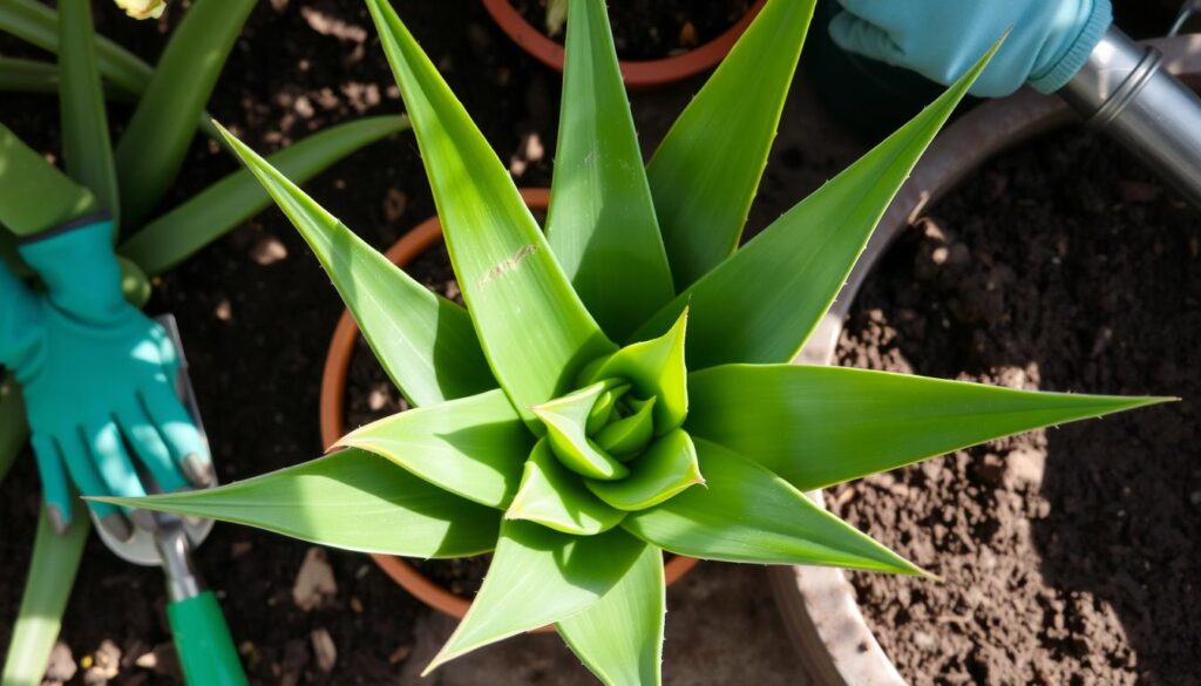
[request] From the camera's point of view, is the aloe rosette center or the terracotta pot seen at column 339, row 427 farther away? Reply in plain English.
[reply] The farther one is the terracotta pot.
[request] narrower than 4 cm, the aloe rosette center?
[reply] no
[request] For my lab report, what is the width of the terracotta pot seen at column 339, row 427? Reply in plain English.
[reply] Maybe 28.6 cm.
[request] Please tell me how long the aloe rosette center is. Reply in plain English.
[reply] Around 14.8 cm, longest side.
[request] what length is the green aloe leaf seen at column 867, row 419
Reply in plain English.
[reply] Around 26.5 cm long.
